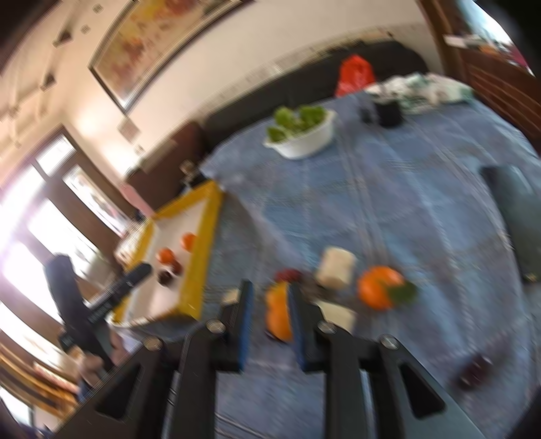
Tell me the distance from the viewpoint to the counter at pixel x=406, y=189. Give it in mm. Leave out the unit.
206
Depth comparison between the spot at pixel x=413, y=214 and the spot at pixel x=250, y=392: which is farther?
spot at pixel x=413, y=214
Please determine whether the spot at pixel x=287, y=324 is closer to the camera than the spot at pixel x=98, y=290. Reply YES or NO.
YES
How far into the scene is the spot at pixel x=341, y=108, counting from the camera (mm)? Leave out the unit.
446
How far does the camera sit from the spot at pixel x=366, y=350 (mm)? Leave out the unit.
64
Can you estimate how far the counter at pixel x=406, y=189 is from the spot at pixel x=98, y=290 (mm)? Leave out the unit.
3342
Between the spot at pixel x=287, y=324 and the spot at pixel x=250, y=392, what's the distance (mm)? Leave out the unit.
87
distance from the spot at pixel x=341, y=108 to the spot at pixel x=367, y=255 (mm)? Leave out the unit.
440
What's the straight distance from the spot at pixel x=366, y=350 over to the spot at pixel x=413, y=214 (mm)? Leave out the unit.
181
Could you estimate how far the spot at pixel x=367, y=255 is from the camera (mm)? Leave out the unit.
191
